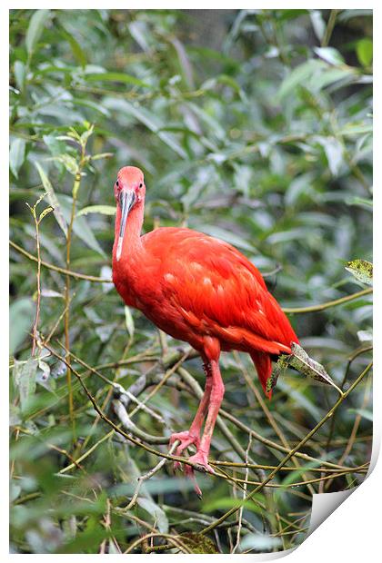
How far are the thin twig seen at (292, 451) and the bird perched on branch seen at (195, 300) from each other? Tell me briefly. Just about 0.23 m.
Guess how far the bird perched on branch is from the lens. Answer in a sentence. It's about 1.59 m away.
